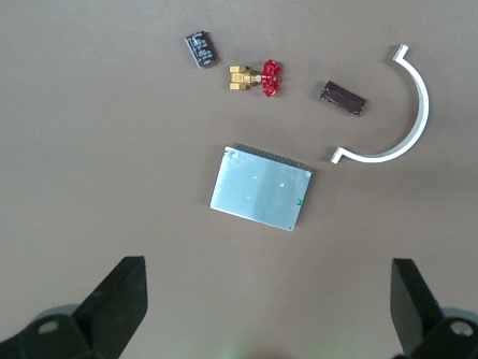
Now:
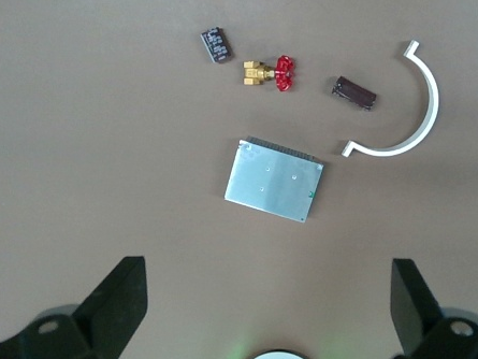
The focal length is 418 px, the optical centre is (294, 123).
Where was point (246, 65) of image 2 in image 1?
[232, 69]
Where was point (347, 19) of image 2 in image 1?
[335, 23]
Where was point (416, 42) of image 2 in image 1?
[405, 46]
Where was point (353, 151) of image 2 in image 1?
[342, 157]
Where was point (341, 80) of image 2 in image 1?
[329, 84]
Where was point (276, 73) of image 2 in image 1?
[263, 78]
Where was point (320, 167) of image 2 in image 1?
[308, 174]
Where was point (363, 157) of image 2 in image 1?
[352, 164]
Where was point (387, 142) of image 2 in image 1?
[376, 148]
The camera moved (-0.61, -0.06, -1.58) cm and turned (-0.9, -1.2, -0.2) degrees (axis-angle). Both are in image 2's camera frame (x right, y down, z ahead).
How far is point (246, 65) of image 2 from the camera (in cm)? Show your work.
Same point in image 1: (232, 69)
Lens distortion: small
Corrected for the turn = (232, 69) rotated by (0.9, 1.2, 0.2) degrees = (241, 62)
Shift in x = 241 - 246 = -5 px, too small to triangulate
Estimated depth: about 61.7 cm
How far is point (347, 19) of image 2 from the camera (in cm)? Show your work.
Same point in image 1: (335, 23)
Lens distortion: small
Corrected for the turn = (335, 23) rotated by (0.9, 1.2, 0.2) degrees = (344, 16)
Shift in x = 344 - 347 = -3 px, too small to triangulate
Estimated depth: about 61.8 cm
